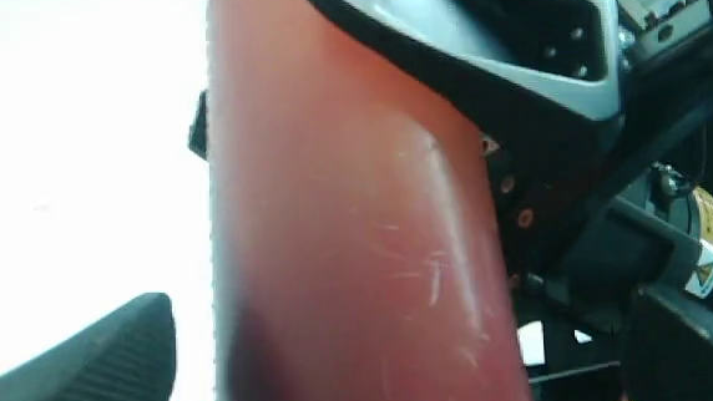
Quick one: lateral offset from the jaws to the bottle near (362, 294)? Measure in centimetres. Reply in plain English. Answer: 0.7 centimetres left.
